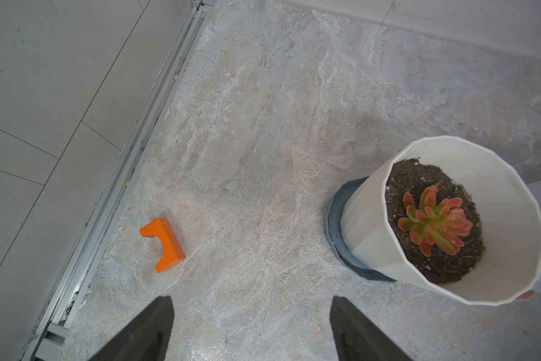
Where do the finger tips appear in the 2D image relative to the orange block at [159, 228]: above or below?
In the 2D image, the finger tips are below the orange block at [159, 228].

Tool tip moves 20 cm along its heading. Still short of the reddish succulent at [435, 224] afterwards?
no

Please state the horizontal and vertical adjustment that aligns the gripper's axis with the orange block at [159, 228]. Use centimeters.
The gripper should go 12.2 cm left and 7.4 cm down.

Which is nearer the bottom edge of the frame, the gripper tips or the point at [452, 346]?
The point at [452, 346] is closer to the bottom edge than the gripper tips.

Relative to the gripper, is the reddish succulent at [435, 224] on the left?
no

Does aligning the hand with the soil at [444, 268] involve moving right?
yes

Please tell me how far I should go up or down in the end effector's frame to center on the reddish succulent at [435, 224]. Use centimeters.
It's 3.0 cm down in the gripper's frame.

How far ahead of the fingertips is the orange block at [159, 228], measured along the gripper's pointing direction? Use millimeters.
It's 152 mm.

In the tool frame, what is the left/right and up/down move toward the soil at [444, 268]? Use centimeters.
The sideways and vertical offset from the gripper's axis to the soil at [444, 268] is 19.4 cm right and 7.0 cm down.

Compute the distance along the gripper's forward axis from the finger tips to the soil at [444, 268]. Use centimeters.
8.5 cm ahead.

